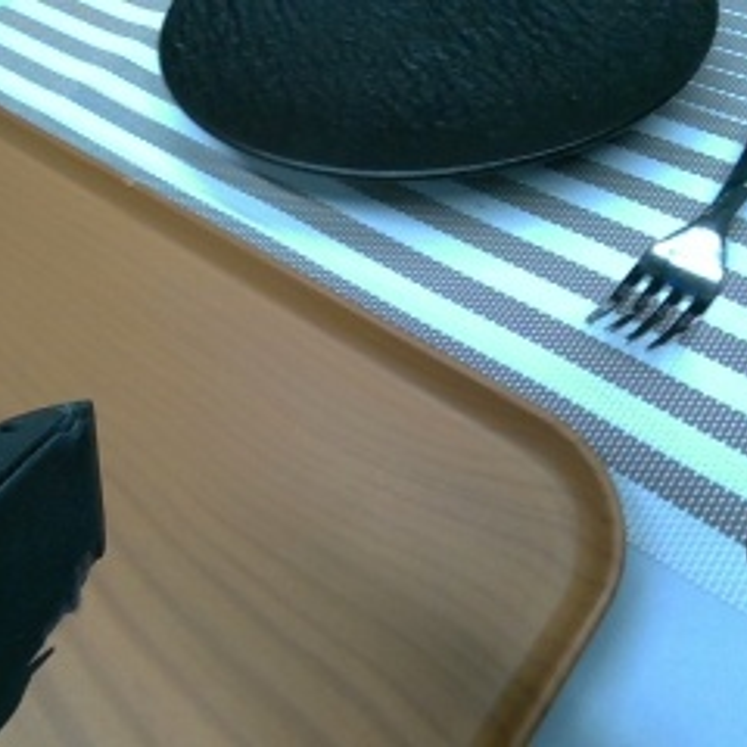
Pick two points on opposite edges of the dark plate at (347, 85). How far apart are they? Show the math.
True size ≈ 17.2 cm
Opposite edges: (172, 88), (680, 88)
Size in the image = 680 - 172 = 508 px
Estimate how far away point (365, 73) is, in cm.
26.1
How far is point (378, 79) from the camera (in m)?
0.26
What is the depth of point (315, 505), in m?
0.17
